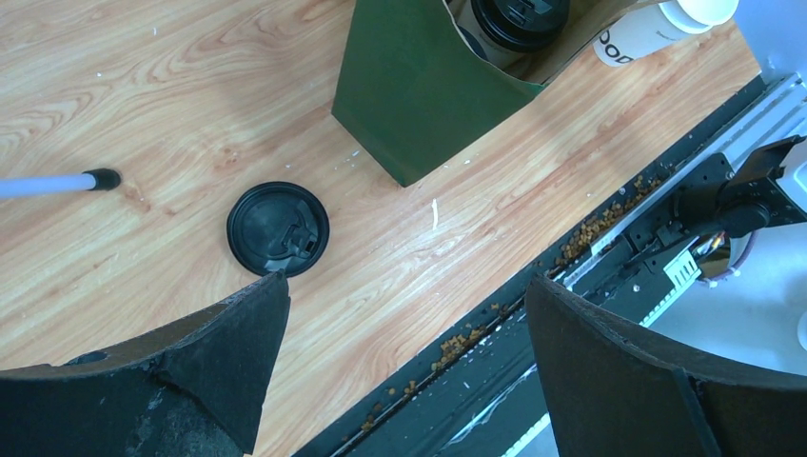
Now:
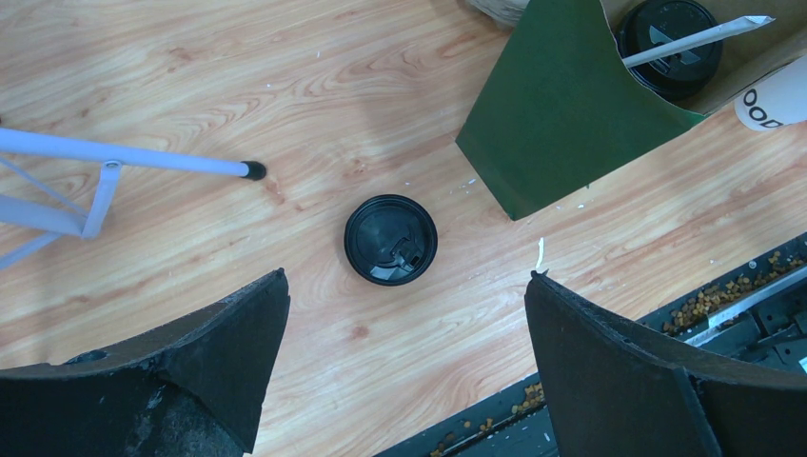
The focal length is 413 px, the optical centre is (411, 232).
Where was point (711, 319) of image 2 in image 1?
[593, 247]
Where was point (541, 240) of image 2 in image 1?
[434, 201]
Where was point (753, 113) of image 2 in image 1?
[608, 51]
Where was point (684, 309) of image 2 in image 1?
[571, 242]
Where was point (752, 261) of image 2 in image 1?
[621, 188]
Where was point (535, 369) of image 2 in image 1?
[448, 326]
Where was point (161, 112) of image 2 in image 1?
out of view
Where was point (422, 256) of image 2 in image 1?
[316, 240]
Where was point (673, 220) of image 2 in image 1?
[552, 162]
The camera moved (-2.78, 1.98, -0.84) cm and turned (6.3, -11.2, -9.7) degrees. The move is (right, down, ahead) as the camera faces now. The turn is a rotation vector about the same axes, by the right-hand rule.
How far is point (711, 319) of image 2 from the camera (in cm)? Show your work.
In image 1: (593, 247)
Lens distortion: small
With the camera's turn undone = (593, 247) rotated by (-6.3, 11.2, 9.7) degrees = (693, 339)
Disparity in y = 339 - 319 = 20 px
Pixels from centre = 339 - 232 = 107 px
Depth = (focal length * move down - pixels from centre * move ahead) / disparity = (413 * 1.98 - 107 * (-0.84)) / 20 = (817.74 - (-89.88)) / 20 = 907.62 / 20 = 45.4 cm
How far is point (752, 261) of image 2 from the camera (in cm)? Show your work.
In image 1: (621, 188)
Lens distortion: small
With the camera's turn undone = (621, 188) rotated by (-6.3, 11.2, 9.7) degrees = (736, 279)
Disparity in y = 279 - 261 = 18 px
Pixels from centre = 279 - 232 = 47 px
Depth = (focal length * move down - pixels from centre * move ahead) / disparity = (413 * 1.98 - 47 * (-0.84)) / 18 = (817.74 - (-39.48)) / 18 = 857.22 / 18 = 47.6 cm
